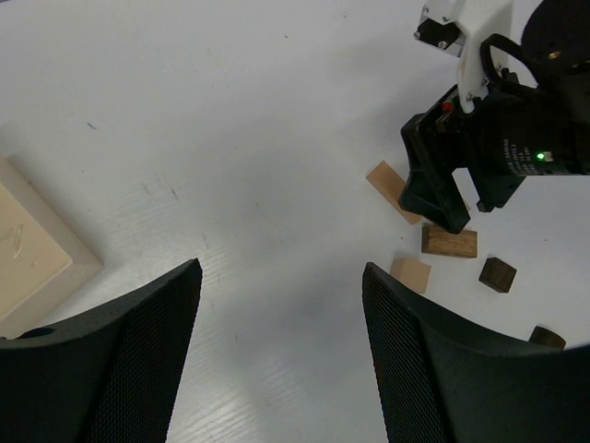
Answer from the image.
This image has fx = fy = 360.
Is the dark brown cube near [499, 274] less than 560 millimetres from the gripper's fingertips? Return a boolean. True
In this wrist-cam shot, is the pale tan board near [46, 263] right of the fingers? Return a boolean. False
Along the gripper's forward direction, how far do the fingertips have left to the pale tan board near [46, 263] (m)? Looks like 0.102 metres.
